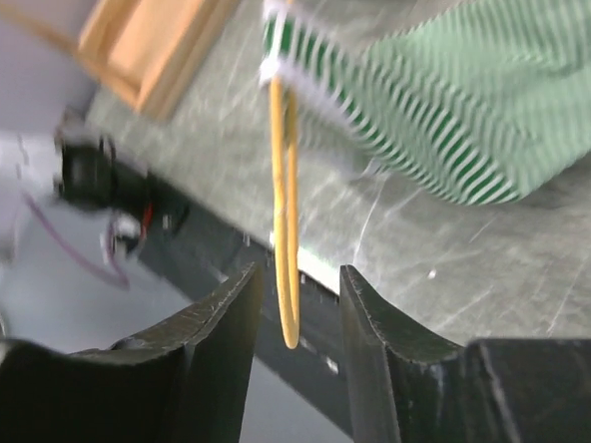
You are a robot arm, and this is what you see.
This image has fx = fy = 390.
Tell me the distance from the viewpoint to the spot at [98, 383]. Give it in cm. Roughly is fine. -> 5 centimetres
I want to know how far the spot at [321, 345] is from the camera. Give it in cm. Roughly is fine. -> 44 centimetres
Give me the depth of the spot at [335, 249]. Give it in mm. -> 459 millimetres
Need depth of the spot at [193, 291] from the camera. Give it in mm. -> 544 millimetres
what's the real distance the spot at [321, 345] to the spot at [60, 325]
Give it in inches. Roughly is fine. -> 19 inches
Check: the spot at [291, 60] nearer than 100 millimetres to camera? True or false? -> false
